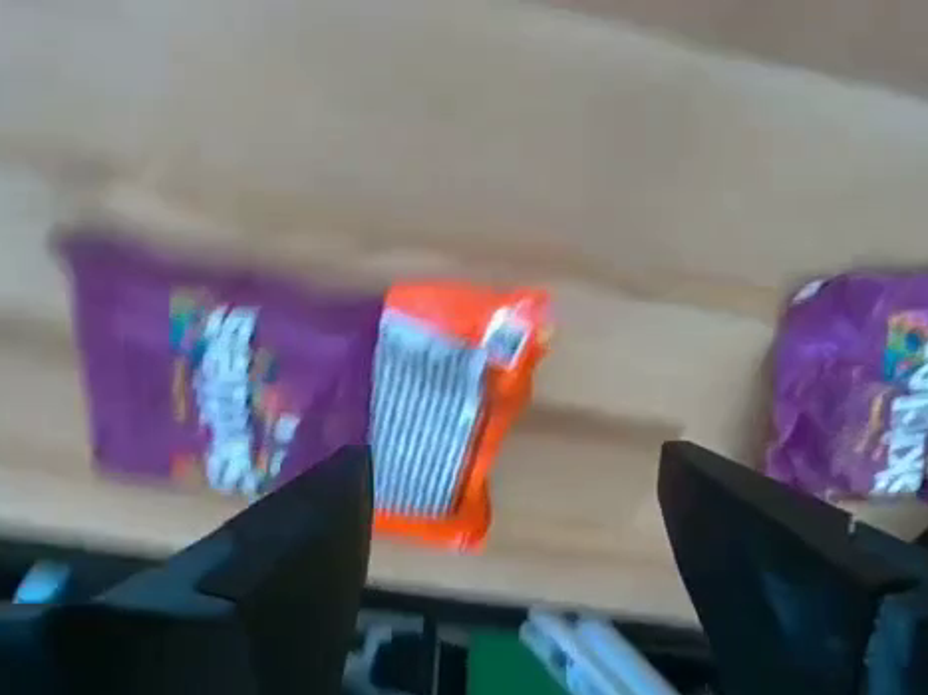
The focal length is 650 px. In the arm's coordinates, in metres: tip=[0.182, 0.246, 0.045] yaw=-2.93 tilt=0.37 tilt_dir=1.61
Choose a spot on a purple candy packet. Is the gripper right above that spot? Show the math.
Purple candy packet: pixel (925, 356)
Spot straight below the gripper: (532, 297)
Offset right in the image ≈ 0.092 m
Offset up in the image ≈ -0.013 m
Image right, in the arm's axes = (cos(yaw), sin(yaw)) = (cos(-2.93), sin(-2.93)) = (-0.978, -0.210)
Image up, in the arm's axes = (-sin(yaw), cos(yaw)) = (0.210, -0.978)
Move = offset right × image right + offset up × image up = 0.092 × (-0.978, -0.210) + (-0.013) × (0.210, -0.978) = (-0.093, -0.007) m
New position = tip + move = (0.182, 0.246) + (-0.093, -0.007) = (0.089, 0.239) m
Distance to move = √((-0.093)² + (-0.007)²) = 0.093 m
Lined up (within 0.02 m)? 0.093 ≥ 0.02, so no
